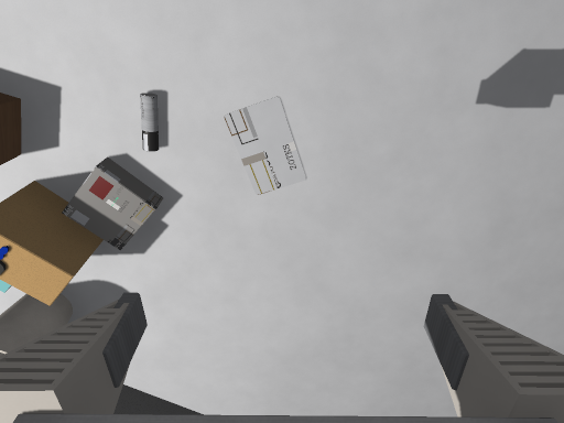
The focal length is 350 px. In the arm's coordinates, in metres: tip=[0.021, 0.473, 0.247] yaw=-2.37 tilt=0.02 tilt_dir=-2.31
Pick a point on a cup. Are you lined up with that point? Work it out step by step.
Cup: at (31, 321)
Where the gripper would land: (280, 137)
Error right in the image: about -0.263 m
Error up in the image: about -0.178 m
Image right, in the arm's axes = (cos(yaw), sin(yaw)) = (cos(-2.37), sin(-2.37)) = (-0.717, -0.697)
Image up, in the arm's axes = (-sin(yaw), cos(yaw)) = (0.697, -0.717)
Move = error right * image right + error up * image up = -0.263 * (-0.717, -0.697) + (-0.178) * (0.697, -0.717) = (0.065, 0.311) m
Goal = tip + move = (0.021, 0.473) + (0.065, 0.311) = (0.086, 0.784) m
Distance to move = sqrt(0.065^2 + 0.311^2) = 0.318 m
Lined up (within 0.02 m)? 0.318 >= 0.02, so no
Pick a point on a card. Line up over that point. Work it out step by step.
Card: at (266, 145)
Where the gripper would land: (280, 137)
Error right in the image: about -0.015 m
Error up in the image: about -0.008 m
Image right, in the arm's axes = (cos(yaw), sin(yaw)) = (cos(-2.37), sin(-2.37)) = (-0.717, -0.697)
Image up, in the arm's axes = (-sin(yaw), cos(yaw)) = (0.697, -0.717)
Move = error right * image right + error up * image up = -0.015 * (-0.717, -0.697) + (-0.008) * (0.697, -0.717) = (0.005, 0.016) m
Goal = tip + move = (0.021, 0.473) + (0.005, 0.016) = (0.026, 0.489) m
Distance to move = sqrt(0.005^2 + 0.016^2) = 0.017 m
Lined up already (within 0.02 m)? 0.017 < 0.02, so yes
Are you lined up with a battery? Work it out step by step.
Battery: at (149, 121)
Where the gripper would land: (280, 137)
Error right in the image: about -0.116 m
Error up in the image: about 0.020 m
Image right, in the arm's axes = (cos(yaw), sin(yaw)) = (cos(-2.37), sin(-2.37)) = (-0.717, -0.697)
Image up, in the arm's axes = (-sin(yaw), cos(yaw)) = (0.697, -0.717)
Move = error right * image right + error up * image up = -0.116 * (-0.717, -0.697) + 0.020 * (0.697, -0.717) = (0.097, 0.067) m
Goal = tip + move = (0.021, 0.473) + (0.097, 0.067) = (0.118, 0.540) m
Distance to move = sqrt(0.097^2 + 0.067^2) = 0.118 m
Lined up (within 0.02 m)? 0.118 >= 0.02, so no
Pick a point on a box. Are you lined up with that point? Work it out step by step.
Box: at (112, 204)
Where the gripper would land: (280, 137)
Error right in the image: about -0.160 m
Error up in the image: about -0.056 m
Image right, in the arm's axes = (cos(yaw), sin(yaw)) = (cos(-2.37), sin(-2.37)) = (-0.717, -0.697)
Image up, in the arm's axes = (-sin(yaw), cos(yaw)) = (0.697, -0.717)
Move = error right * image right + error up * image up = -0.160 * (-0.717, -0.697) + (-0.056) * (0.697, -0.717) = (0.076, 0.152) m
Goal = tip + move = (0.021, 0.473) + (0.076, 0.152) = (0.097, 0.625) m
Distance to move = sqrt(0.076^2 + 0.152^2) = 0.170 m
Lined up (within 0.02 m)? 0.170 >= 0.02, so no
